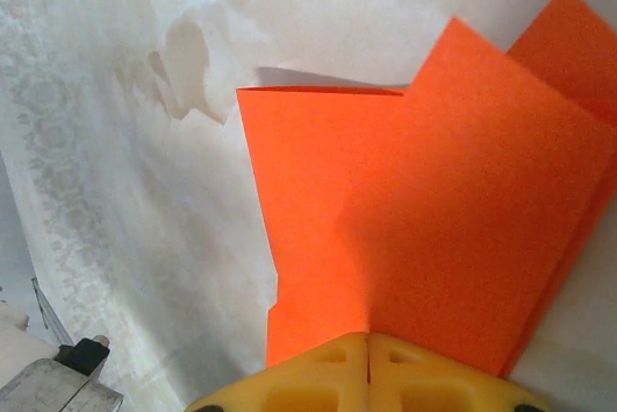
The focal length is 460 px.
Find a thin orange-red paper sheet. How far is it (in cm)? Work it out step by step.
Position in the image: (432, 211)
Endpoints: (445, 30), (484, 369)
Size in pixels = sqrt((484 - 445)^2 + (369 - 30)^2) = 341 px
Actual size ≈ 5.3 cm
Depth = focal length * actual size / size in pixels = 460 * 5.3 / 341 = 7.1 cm
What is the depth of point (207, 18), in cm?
11.0
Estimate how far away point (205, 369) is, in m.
0.176
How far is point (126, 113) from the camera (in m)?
0.170
